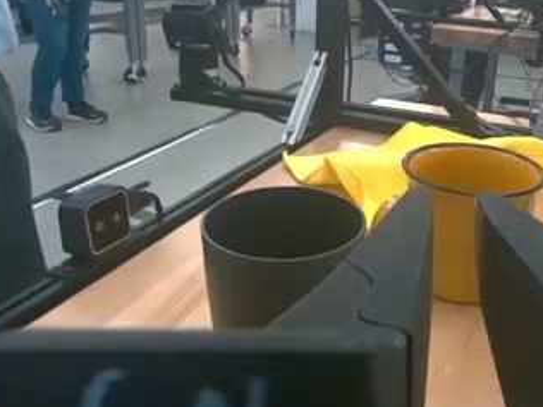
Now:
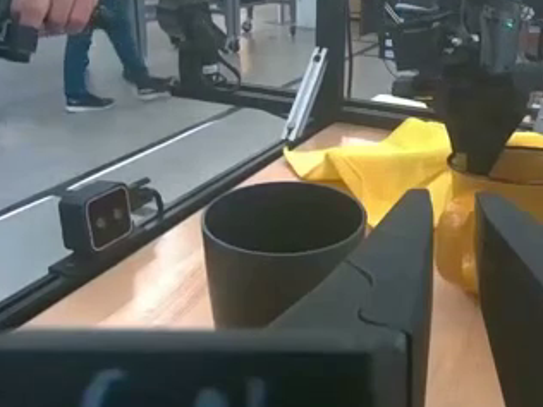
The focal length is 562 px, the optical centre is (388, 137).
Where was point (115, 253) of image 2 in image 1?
[114, 257]
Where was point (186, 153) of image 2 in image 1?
[185, 157]
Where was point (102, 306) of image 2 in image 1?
[101, 309]
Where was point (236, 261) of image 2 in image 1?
[234, 266]
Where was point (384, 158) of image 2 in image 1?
[382, 163]
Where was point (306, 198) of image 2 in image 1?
[305, 203]
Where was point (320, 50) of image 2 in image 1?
[320, 54]
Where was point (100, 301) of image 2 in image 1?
[99, 304]
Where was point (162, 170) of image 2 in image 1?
[161, 174]
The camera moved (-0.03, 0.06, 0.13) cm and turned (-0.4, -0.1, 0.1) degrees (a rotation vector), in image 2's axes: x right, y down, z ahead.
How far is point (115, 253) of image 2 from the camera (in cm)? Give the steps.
In image 1: (114, 257)
Lens distortion: small
With the camera's turn undone = (114, 257) rotated by (0.4, 0.1, -0.1) degrees = (116, 253)
Parallax in x = 116 - 115 = 1 px, too small to triangulate
Depth by eye ≈ 45.4 cm
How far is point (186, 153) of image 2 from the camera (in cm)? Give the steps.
In image 1: (185, 157)
Lens distortion: small
With the camera's turn undone = (185, 157) rotated by (0.4, 0.1, -0.1) degrees = (186, 153)
Parallax in x = 186 - 186 = 0 px, too small to triangulate
Depth by eye ≈ 322.5 cm
